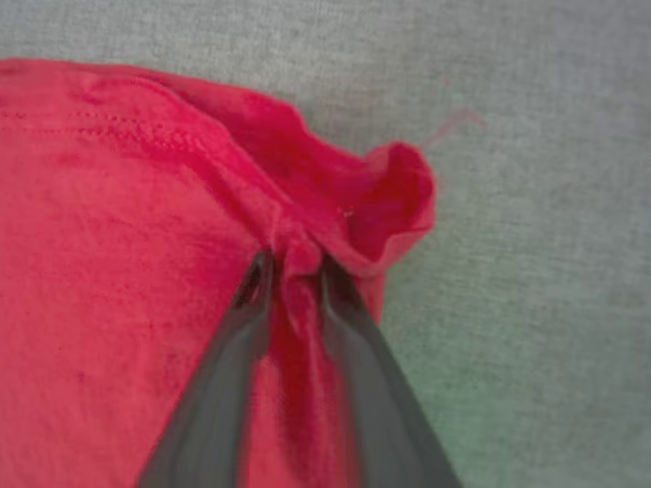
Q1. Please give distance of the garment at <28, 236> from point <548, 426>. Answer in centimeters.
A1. 20 centimeters.

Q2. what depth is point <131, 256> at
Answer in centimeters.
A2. 11 centimeters.

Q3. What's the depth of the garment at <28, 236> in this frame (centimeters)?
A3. 11 centimeters.

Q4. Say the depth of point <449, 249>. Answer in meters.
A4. 0.11 meters.

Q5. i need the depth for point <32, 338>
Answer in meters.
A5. 0.12 meters.

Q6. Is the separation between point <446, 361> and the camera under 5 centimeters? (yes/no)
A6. No.

